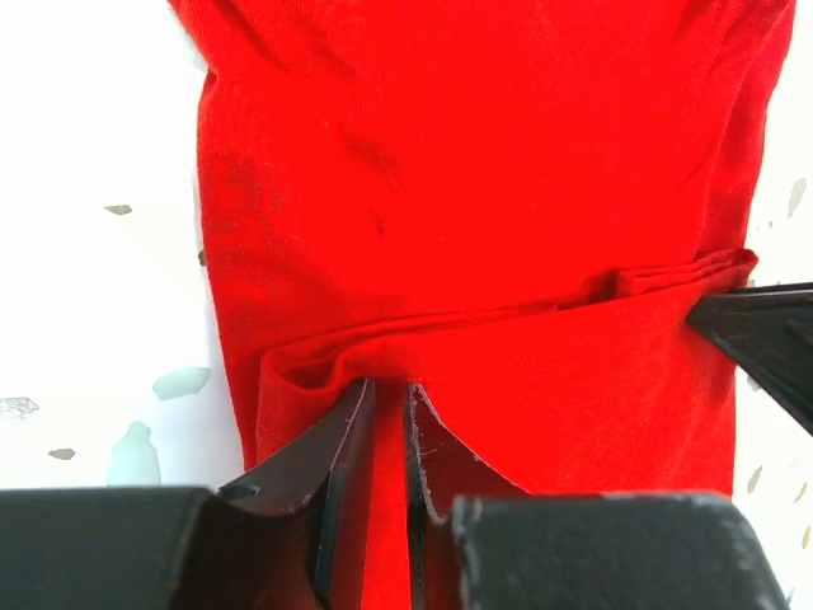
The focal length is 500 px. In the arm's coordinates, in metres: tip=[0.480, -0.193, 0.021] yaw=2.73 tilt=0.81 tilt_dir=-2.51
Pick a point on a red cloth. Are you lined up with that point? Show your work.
Red cloth: pixel (484, 200)
Going straight down, the gripper lands at: (387, 390)
Error right in the image ≈ 0.032 m
Error up in the image ≈ 0.057 m
Image right, in the arm's axes = (cos(yaw), sin(yaw)) = (cos(2.73), sin(2.73)) = (-0.916, 0.400)
Image up, in the arm's axes = (-sin(yaw), cos(yaw)) = (-0.400, -0.916)
Move = error right × image right + error up × image up = 0.032 × (-0.916, 0.400) + 0.057 × (-0.400, -0.916) = (-0.052, -0.039) m
Goal = tip + move = (0.480, -0.193) + (-0.052, -0.039) = (0.428, -0.232) m
Distance to move = √((-0.052)² + (-0.039)²) = 0.065 m
Lined up (within 0.02 m)? 0.065 ≥ 0.02, so no
